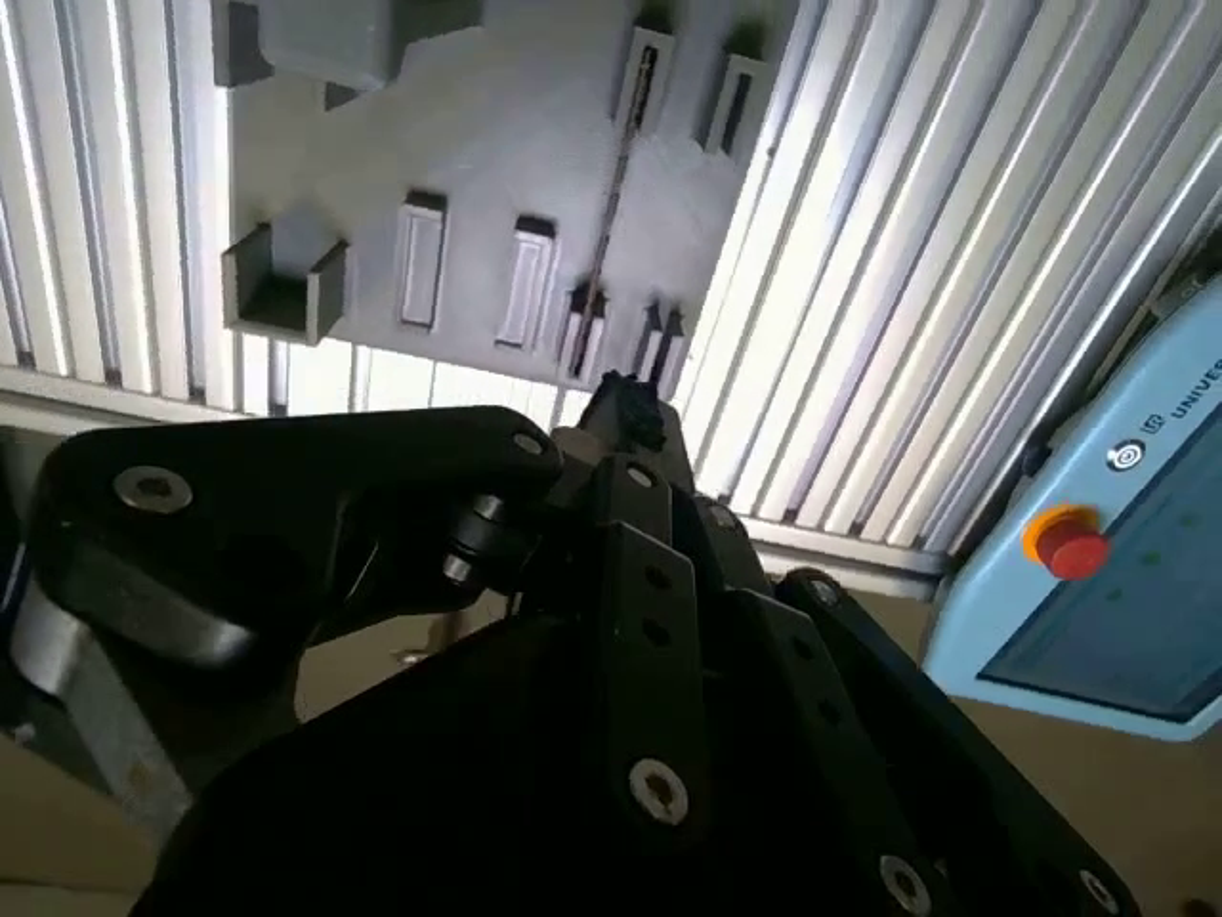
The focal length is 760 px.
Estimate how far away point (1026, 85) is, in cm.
30.1
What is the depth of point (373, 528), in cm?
9.2
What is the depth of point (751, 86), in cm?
27.8
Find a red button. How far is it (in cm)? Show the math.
Location: (1072, 545)
Opposite edges: (1049, 526), (1095, 572)
Apparent span = √((1095 - 1049)² + (572 - 526)²) = 65 px
Actual span ≈ 3.0 cm
Distance = focal length × actual span / apparent span = 760 × 3.0 / 65 = 35.1 cm
